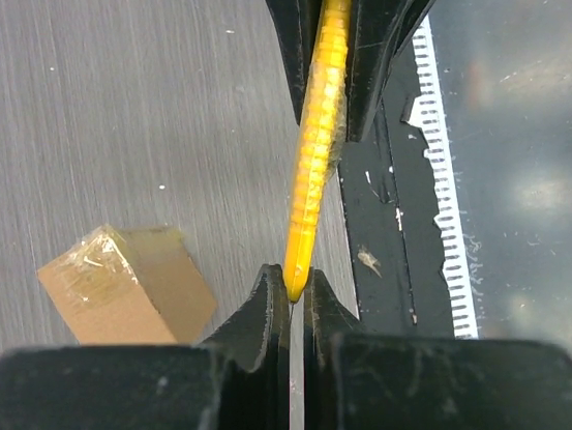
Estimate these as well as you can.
Question: distance camera the spot at pixel (171, 161)
Tell me briefly.
Answer: Its depth is about 44.3 cm.

Question: quick check: the spot at pixel (365, 241) or the spot at pixel (359, 93) closer to cam? Tell me briefly.
Answer: That would be the spot at pixel (359, 93).

Question: Tell me how far into the scene the spot at pixel (154, 205) sits, measured from the camera. Tell me briefly.
Answer: Around 44.0 cm.

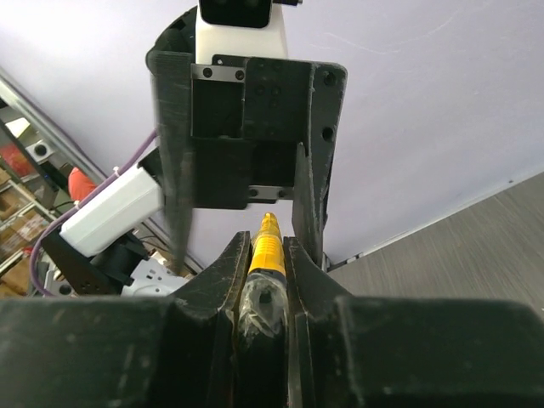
Question: distance camera the spot at pixel (240, 351)
Tell me briefly.
Answer: Its depth is about 7.1 cm.

Question: quick check: the spot at pixel (382, 109) or the spot at pixel (206, 199) closer to cam? Tell me briefly.
Answer: That would be the spot at pixel (206, 199).

Question: Tell me how far into the scene the spot at pixel (260, 134) sits, measured from the camera. Tell me briefly.
Answer: Around 21.7 cm.

